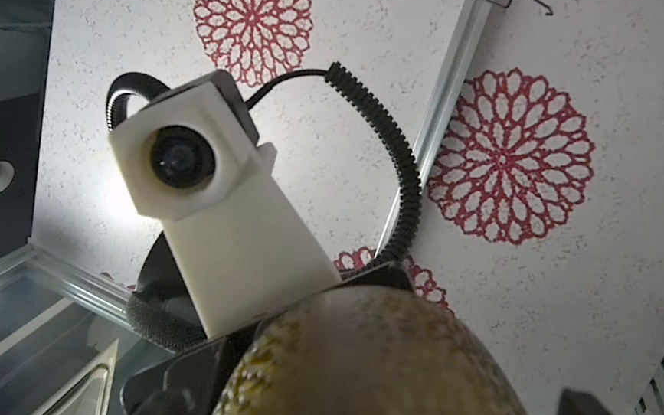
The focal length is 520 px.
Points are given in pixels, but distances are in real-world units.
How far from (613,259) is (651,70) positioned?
0.217 meters

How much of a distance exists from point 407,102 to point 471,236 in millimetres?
181

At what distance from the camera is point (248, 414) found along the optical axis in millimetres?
91

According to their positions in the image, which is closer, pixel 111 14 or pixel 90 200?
pixel 111 14

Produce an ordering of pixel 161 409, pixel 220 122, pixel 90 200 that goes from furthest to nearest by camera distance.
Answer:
1. pixel 90 200
2. pixel 220 122
3. pixel 161 409

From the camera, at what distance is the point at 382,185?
26.49 inches

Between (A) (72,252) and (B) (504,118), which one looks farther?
(A) (72,252)

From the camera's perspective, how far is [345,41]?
624 millimetres

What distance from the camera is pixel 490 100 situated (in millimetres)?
592

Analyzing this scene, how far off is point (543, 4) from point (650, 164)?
22.0 cm

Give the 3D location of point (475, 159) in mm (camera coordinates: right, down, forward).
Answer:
(181, -58, 623)

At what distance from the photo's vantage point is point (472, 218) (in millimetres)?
651

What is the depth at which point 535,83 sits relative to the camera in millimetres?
569

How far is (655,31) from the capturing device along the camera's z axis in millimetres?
510

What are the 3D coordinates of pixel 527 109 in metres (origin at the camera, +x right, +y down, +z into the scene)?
(0.233, -0.111, 0.582)

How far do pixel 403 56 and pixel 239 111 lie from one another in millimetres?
476

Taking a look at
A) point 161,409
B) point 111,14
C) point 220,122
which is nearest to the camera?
point 161,409

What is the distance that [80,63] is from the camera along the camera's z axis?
0.760 metres

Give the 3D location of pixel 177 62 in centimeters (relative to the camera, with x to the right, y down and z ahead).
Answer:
(-21.0, -19.1, 70.9)

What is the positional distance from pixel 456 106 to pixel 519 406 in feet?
1.799

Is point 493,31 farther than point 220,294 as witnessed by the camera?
Yes

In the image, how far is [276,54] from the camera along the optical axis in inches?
25.96

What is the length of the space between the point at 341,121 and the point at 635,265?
1.295 ft
